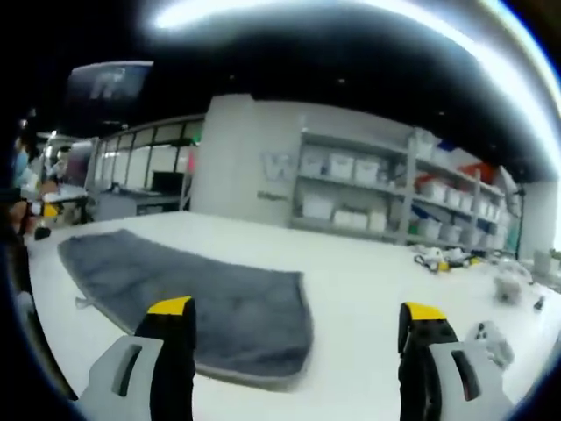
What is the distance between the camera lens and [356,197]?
8.981 feet

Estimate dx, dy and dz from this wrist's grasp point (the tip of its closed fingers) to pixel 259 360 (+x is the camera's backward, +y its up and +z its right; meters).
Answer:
(-0.041, -0.108, -0.050)

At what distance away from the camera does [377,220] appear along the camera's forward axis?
2.403 meters

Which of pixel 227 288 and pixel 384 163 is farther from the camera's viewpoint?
pixel 384 163

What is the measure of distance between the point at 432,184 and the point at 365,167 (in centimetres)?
116.3

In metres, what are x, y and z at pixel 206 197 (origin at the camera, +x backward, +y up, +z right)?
(-2.833, 0.353, -1.412)

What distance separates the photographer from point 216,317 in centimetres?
24.1

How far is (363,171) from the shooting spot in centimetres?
208.6

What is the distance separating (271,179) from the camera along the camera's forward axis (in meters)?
2.816

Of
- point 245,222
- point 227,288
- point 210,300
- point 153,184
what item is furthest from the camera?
point 153,184

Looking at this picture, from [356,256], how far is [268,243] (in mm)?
364

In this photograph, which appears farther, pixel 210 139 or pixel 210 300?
pixel 210 139

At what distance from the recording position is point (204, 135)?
2700 millimetres

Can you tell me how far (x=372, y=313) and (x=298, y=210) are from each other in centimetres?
240.5

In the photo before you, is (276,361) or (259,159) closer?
(276,361)

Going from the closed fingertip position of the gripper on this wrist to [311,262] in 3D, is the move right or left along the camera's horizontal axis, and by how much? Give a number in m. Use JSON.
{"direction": "right", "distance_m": 0.051}

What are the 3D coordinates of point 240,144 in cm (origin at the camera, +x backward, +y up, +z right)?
(-278.5, 122.0, -84.0)

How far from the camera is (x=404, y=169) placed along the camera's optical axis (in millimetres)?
2608

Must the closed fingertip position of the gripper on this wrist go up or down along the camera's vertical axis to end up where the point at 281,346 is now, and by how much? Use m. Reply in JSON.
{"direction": "down", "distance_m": 0.109}

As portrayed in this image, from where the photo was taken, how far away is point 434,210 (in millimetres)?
2669

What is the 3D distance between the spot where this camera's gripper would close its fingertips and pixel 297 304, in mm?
219

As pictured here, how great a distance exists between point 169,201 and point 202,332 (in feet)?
9.081

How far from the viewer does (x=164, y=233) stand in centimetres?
58.9

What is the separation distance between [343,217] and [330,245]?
1.642 meters

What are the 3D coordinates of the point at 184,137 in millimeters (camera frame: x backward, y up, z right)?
(-3412, 1854, -2436)

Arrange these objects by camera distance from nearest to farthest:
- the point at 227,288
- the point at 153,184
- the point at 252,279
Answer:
the point at 227,288, the point at 252,279, the point at 153,184

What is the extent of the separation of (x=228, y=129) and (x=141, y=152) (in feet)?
10.201
